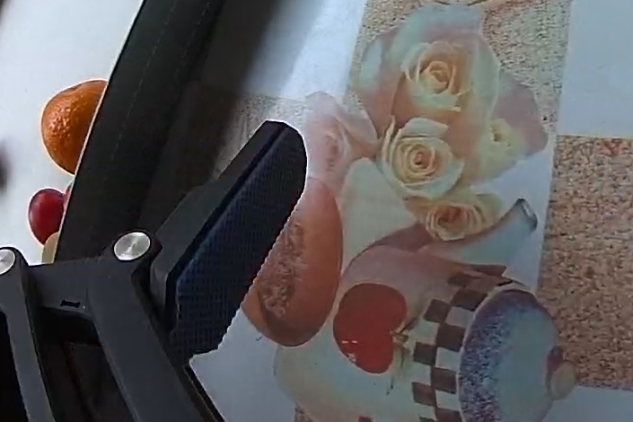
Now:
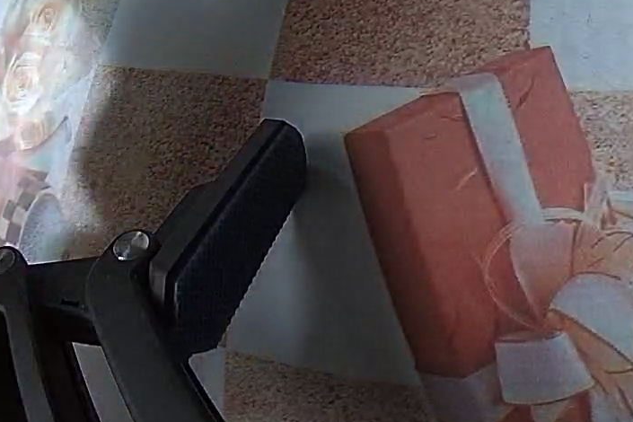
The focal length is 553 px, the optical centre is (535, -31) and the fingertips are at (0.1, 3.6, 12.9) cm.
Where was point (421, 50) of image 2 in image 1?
out of view
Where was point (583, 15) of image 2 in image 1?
out of view
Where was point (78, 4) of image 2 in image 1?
[491, 57]
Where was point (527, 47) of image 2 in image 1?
out of view
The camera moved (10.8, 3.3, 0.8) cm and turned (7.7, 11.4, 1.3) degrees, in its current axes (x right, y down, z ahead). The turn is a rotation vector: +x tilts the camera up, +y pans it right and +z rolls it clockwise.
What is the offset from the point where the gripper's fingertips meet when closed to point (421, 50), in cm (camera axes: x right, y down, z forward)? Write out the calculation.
Match in image 1: out of view, so can't triangulate
Depth ≈ 12.6 cm
Right of the camera = (x - centre x) * depth / focal length = (421 - 535) * 12.6 / 553 = -2.6 cm
Down from the camera = (y - centre y) * depth / focal length = (50 - (-31)) * 12.6 / 553 = 1.8 cm
Offset = (right, down, depth) - fingertips = (-2.6, 1.8, 12.6) - (0.1, 3.6, 12.9) = (-2.7, -1.8, -0.3) cm
If I closed now, would that point be between the fingertips? maybe
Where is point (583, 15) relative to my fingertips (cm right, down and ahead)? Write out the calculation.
Match in image 1: out of view, so can't triangulate
Depth ≈ 13.1 cm
Right of the camera = (x - centre x) * depth / focal length = (583 - 535) * 13.1 / 553 = 1.1 cm
Down from the camera = (y - centre y) * depth / focal length = (15 - (-31)) * 13.1 / 553 = 1.1 cm
Offset = (right, down, depth) - fingertips = (1.1, 1.1, 13.1) - (0.1, 3.6, 12.9) = (1.0, -2.5, 0.2) cm
If I closed now, would that point be between the fingertips? no
